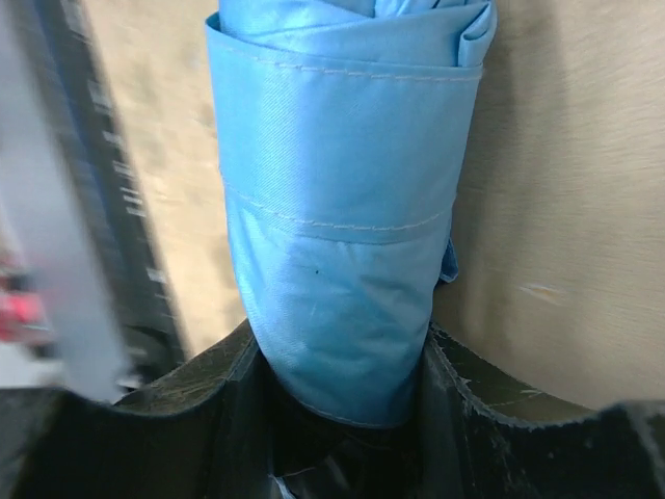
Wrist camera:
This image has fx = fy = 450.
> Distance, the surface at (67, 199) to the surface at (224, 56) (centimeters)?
33.9 cm or so.
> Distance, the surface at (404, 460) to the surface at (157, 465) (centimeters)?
6.5 cm or so.
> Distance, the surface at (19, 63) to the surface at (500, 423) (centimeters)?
41.9 cm or so.
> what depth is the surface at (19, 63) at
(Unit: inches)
About 13.8 in from the camera.
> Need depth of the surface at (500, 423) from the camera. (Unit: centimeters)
It's about 6.9 cm away.
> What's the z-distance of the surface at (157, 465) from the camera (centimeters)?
6.2 cm from the camera.
